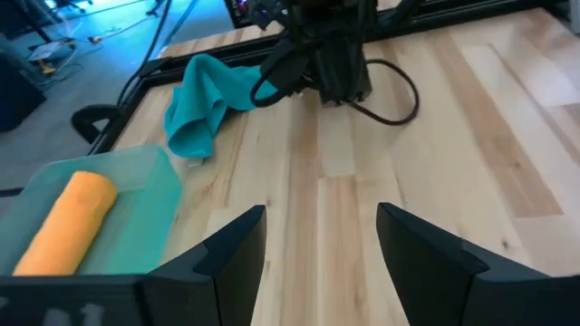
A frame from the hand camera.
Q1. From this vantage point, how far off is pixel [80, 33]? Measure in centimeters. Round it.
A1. ~343 centimeters

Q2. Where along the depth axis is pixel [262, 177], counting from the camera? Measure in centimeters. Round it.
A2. ~37 centimeters

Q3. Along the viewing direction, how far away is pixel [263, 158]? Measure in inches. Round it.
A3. ~16 inches

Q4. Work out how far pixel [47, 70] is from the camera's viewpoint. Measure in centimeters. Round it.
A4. ~296 centimeters

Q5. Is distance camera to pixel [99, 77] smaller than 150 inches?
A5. yes

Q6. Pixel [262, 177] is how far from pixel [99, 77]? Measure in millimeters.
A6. ~2946 millimeters

